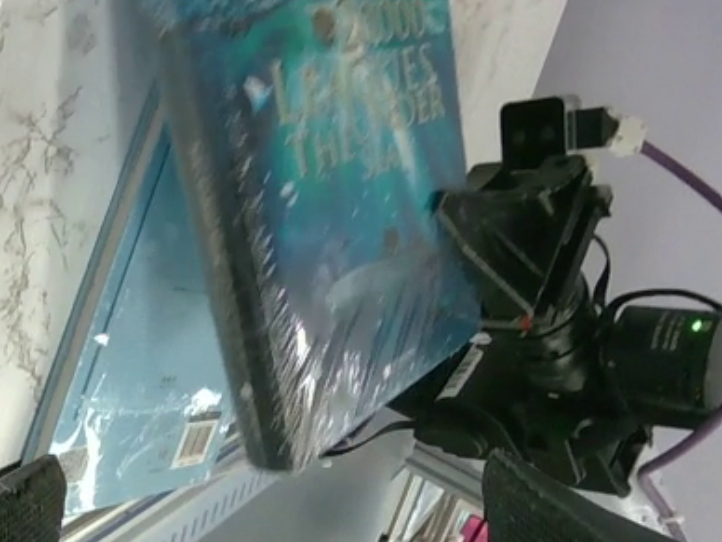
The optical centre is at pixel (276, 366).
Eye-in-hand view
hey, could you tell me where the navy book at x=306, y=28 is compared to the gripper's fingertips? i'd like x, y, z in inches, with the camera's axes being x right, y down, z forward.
0.5, -5.4, 4.0

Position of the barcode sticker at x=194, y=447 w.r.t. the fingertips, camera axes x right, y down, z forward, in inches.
-1.7, 1.0, 9.9

